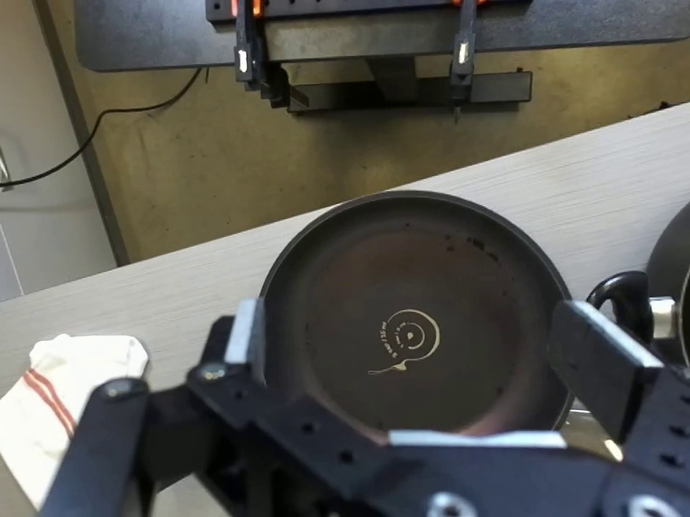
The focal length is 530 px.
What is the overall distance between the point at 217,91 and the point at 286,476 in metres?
1.493

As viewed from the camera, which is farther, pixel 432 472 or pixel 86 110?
pixel 86 110

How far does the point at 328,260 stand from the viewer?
0.564 metres

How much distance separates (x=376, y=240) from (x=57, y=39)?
1461 mm

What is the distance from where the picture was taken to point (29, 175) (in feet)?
4.114

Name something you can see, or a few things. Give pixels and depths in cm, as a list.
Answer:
- striped cloth (88,362): 61.9 cm
- pan (421,278): 56.0 cm

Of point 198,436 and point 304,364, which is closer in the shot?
point 198,436

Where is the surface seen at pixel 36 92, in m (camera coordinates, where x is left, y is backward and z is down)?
(0.829, -1.365, -0.446)

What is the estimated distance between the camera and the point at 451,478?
7.9 cm

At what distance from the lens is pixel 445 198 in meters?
0.496

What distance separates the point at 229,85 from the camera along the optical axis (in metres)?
1.444

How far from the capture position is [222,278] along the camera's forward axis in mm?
592

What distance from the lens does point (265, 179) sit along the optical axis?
145.7 centimetres

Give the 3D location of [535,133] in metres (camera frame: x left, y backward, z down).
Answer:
(-0.450, -1.293, -0.297)

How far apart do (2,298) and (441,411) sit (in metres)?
0.973

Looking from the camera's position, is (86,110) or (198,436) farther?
(86,110)

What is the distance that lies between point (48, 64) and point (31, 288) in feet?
2.318

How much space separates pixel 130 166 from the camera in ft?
5.075
